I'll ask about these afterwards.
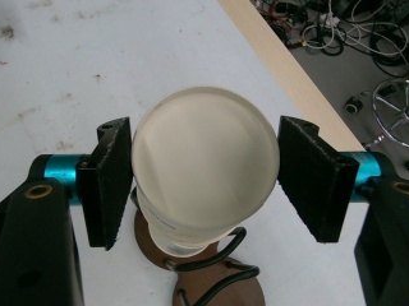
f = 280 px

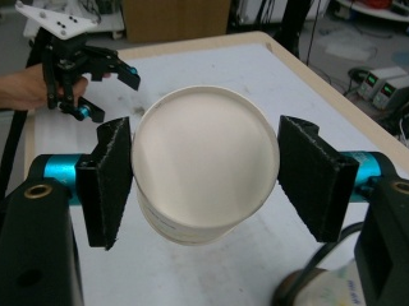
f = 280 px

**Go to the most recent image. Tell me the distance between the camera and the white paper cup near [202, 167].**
100mm

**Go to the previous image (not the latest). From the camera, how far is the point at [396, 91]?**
1335mm

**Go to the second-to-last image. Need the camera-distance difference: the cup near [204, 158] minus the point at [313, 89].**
-377mm

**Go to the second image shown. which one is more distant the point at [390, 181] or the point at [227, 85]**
The point at [227, 85]

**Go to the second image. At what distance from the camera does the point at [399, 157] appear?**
472mm

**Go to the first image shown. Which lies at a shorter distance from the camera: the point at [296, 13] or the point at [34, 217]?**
The point at [34, 217]

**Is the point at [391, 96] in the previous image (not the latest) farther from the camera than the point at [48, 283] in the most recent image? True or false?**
True

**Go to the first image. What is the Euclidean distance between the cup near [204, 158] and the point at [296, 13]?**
1578mm

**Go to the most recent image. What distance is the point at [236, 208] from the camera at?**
97mm

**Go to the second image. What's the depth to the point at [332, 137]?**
468mm

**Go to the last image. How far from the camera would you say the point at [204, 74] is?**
565mm

